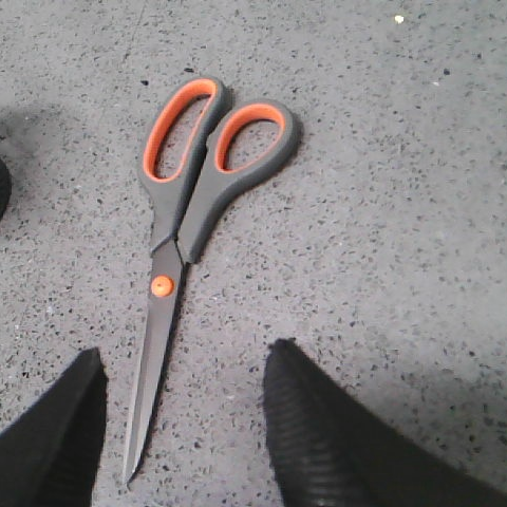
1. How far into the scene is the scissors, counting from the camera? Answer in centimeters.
25.3 centimeters
